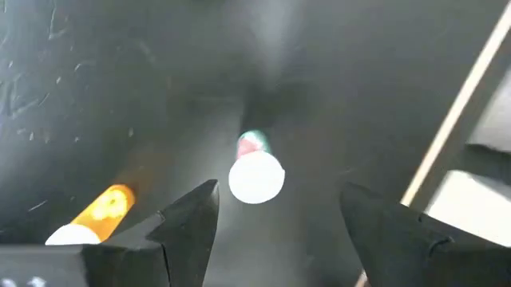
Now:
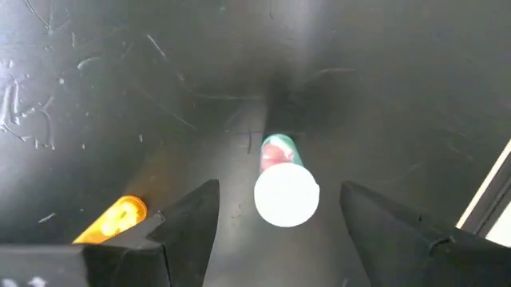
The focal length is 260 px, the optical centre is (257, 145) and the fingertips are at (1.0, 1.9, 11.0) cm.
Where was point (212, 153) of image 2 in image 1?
[195, 147]
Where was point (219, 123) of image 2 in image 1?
[201, 120]
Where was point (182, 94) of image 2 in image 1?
[168, 94]
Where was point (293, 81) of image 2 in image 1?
[266, 85]
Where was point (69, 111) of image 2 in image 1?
[63, 107]
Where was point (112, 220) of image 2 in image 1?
[102, 206]
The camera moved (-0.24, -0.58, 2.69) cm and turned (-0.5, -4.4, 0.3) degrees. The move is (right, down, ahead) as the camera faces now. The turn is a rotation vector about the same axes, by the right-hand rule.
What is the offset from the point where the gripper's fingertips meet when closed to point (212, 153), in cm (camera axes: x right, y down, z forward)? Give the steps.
Same point in image 1: (195, 147)
Lens distortion: small
Without the rotation = (195, 147) rotated by (0.5, 4.4, -0.3) degrees = (216, 145)
Shift in y = 145 − 153 = -8 px, too small to triangulate
Depth by eye ≈ 17.1 cm
Right of the camera = (x − centre x) × depth / focal length = (212 − 257) × 17.1 / 260 = -3.0 cm
Down from the camera = (y − centre y) × depth / focal length = (153 − 145) × 17.1 / 260 = 0.5 cm
From the fingertips = (right, down, depth) − fingertips = (-3.0, 0.5, 17.1) − (1.0, 1.9, 11.0) = (-4.0, -1.4, 6.1) cm
Between the fingers? no
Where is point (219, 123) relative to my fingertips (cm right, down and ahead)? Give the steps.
Same point in image 1: (201, 120)
Lens distortion: small
Without the rotation = (201, 120) rotated by (0.5, 4.4, -0.3) degrees = (221, 118)
Shift in y = 118 − 123 = -5 px, too small to triangulate
Depth by eye ≈ 16.4 cm
Right of the camera = (x − centre x) × depth / focal length = (219 − 257) × 16.4 / 260 = -2.4 cm
Down from the camera = (y − centre y) × depth / focal length = (123 − 145) × 16.4 / 260 = -1.4 cm
From the fingertips = (right, down, depth) − fingertips = (-2.4, -1.4, 16.4) − (1.0, 1.9, 11.0) = (-3.4, -3.3, 5.4) cm
Between the fingers? no
